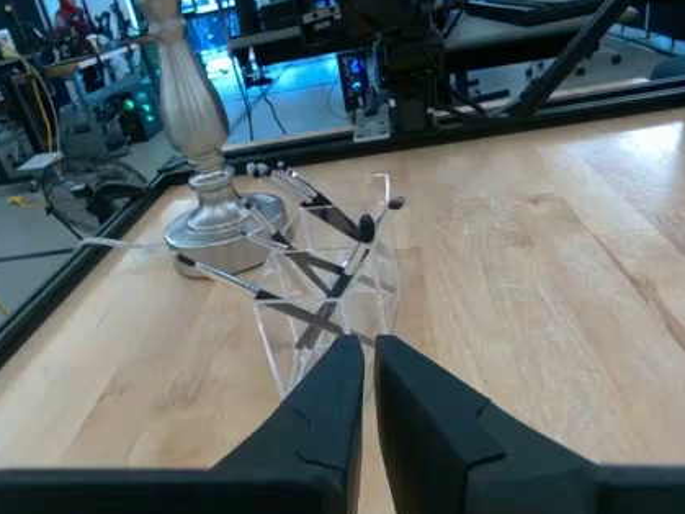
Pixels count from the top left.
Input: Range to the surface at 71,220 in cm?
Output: 279.7 cm.
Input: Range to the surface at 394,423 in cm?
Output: 8.7 cm.
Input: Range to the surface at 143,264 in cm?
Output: 55.4 cm.
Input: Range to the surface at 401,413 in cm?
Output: 8.2 cm.
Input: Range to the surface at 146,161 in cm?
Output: 420.5 cm.
